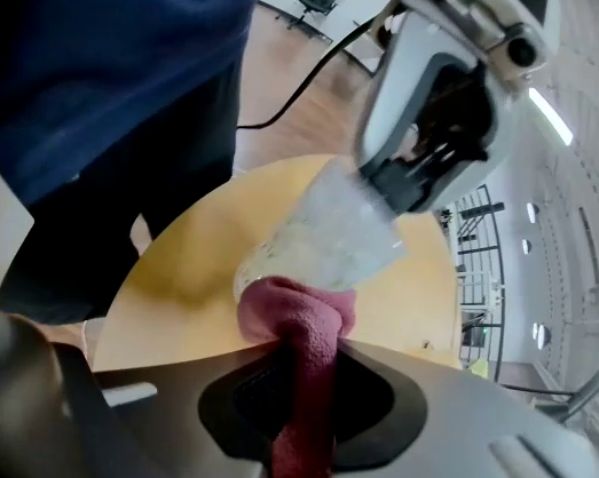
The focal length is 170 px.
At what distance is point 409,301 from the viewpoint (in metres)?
0.292

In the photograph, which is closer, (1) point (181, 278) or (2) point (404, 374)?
(2) point (404, 374)

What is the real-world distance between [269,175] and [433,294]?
46.9 centimetres

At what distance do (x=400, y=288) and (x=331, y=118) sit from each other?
1908 mm

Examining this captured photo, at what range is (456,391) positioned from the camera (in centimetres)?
3.2

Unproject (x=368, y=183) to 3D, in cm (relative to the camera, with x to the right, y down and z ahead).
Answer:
(3.4, -2.8, 8.1)

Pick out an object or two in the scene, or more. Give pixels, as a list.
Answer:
- plastic cup [322, 234]

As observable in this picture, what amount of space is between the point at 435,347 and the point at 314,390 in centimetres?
48.8

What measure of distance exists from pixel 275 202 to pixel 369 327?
21.8 cm

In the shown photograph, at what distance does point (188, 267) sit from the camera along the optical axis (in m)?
0.139

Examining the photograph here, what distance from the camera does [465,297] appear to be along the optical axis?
2.082m

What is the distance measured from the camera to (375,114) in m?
0.064

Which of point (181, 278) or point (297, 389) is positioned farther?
point (181, 278)

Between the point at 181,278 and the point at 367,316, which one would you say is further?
the point at 367,316

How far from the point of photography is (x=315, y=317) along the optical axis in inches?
3.49

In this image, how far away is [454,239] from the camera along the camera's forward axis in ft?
8.055

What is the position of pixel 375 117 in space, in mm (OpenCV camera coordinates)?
(32, -55, 65)

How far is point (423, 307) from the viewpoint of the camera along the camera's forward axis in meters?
0.319
